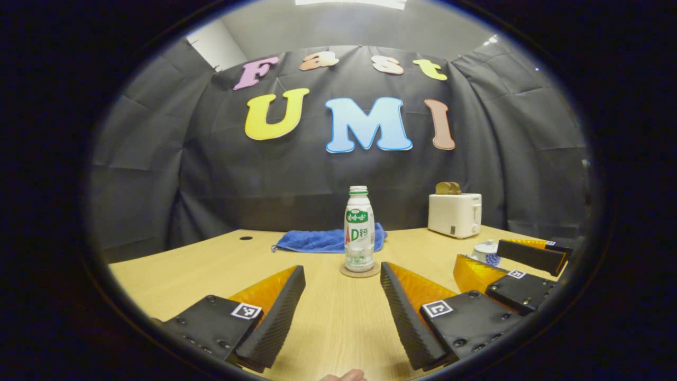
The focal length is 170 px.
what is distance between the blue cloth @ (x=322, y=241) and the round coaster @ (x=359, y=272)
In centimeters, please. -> Close to 20cm.
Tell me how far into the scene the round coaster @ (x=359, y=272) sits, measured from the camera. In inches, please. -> That's 13in.
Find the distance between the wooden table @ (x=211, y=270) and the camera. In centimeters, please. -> Looks like 28cm.
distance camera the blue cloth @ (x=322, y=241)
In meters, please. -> 0.50m from the camera.
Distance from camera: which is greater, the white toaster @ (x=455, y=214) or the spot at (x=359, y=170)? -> The spot at (x=359, y=170) is further away.
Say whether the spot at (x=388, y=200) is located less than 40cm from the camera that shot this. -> No
